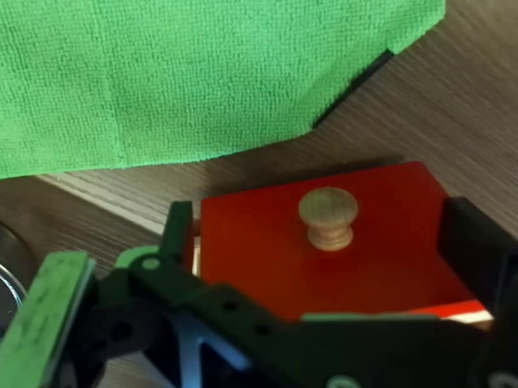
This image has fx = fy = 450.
**Question:** How wide is the round wooden knob, for grasping purposes? Reply in plain English.
**Answer:** Approximately 2.1 cm.

**Question:** Along the viewing direction, how far away is the round wooden knob? Reply in plain English.
**Answer:** 17.4 cm or so.

